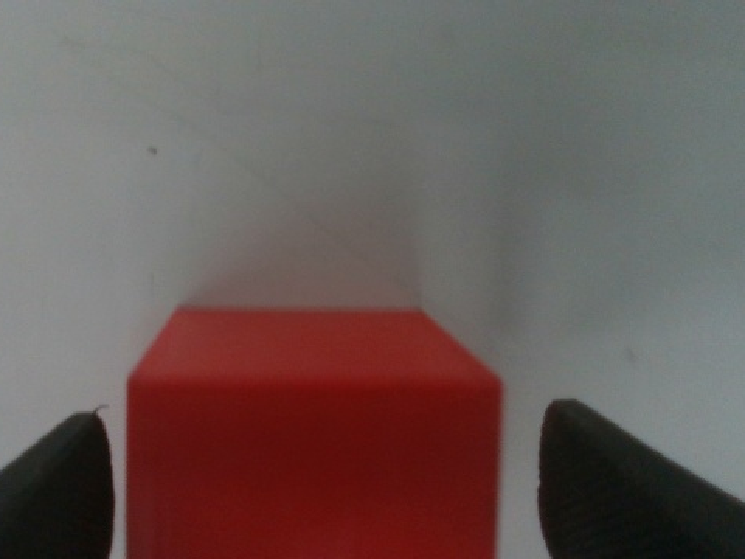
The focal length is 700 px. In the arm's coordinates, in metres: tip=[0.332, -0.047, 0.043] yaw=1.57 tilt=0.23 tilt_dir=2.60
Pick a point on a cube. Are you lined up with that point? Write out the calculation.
Cube: pixel (314, 435)
Going straight down, the gripper lands at: (324, 463)
Error right in the image ≈ -0.003 m
Error up in the image ≈ 0.010 m
Image right, in the arm's axes = (cos(yaw), sin(yaw)) = (cos(1.57), sin(1.57)) = (0.001, 1.000)
Image up, in the arm's axes = (-sin(yaw), cos(yaw)) = (-1.000, 0.001)
Move = error right * image right + error up * image up = -0.003 * (0.001, 1.000) + 0.010 * (-1.000, 0.001) = (-0.010, -0.003) m
Target = tip + move = (0.332, -0.047) + (-0.010, -0.003) = (0.322, -0.050) m
Distance to move = sqrt((-0.010)^2 + (-0.003)^2) = 0.010 m
Lined up (within 0.02 m)? 0.010 < 0.02, so yes
